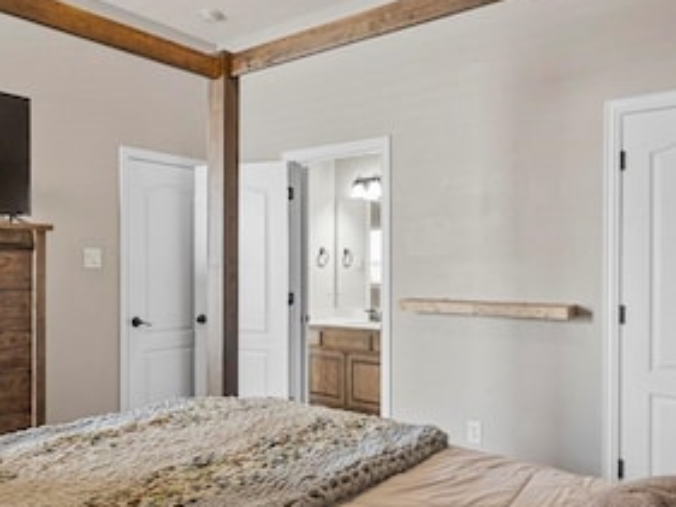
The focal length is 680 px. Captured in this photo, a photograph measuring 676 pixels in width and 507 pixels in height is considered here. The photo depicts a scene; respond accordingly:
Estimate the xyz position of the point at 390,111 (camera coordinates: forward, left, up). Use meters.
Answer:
(4.26, -0.30, 0.86)

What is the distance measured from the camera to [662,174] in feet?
11.1

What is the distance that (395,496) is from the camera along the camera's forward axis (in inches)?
61.8

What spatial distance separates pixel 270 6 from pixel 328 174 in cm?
209

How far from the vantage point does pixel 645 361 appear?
3.40m

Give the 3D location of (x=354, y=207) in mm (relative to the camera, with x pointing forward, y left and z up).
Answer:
(6454, -119, 422)

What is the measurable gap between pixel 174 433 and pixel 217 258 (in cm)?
124

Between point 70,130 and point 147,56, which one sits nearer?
point 147,56

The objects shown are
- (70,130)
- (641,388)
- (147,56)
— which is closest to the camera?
(147,56)

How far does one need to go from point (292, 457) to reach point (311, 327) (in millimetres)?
3752

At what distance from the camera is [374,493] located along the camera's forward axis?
1576 mm

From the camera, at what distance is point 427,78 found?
4.14m

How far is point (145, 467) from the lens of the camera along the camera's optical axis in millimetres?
1611

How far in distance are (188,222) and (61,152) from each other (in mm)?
1159

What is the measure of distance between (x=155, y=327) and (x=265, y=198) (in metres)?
1.18

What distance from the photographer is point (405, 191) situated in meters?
4.20

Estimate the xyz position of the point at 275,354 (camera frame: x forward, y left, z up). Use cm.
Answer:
(466, 45, -70)

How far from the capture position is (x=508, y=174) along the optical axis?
3.82m

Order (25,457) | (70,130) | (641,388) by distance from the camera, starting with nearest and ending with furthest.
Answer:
(25,457), (641,388), (70,130)

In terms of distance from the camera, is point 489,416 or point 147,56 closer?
point 147,56

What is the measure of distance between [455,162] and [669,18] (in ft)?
3.92

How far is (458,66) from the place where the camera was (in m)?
4.02

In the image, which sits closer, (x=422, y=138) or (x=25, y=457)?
(x=25, y=457)
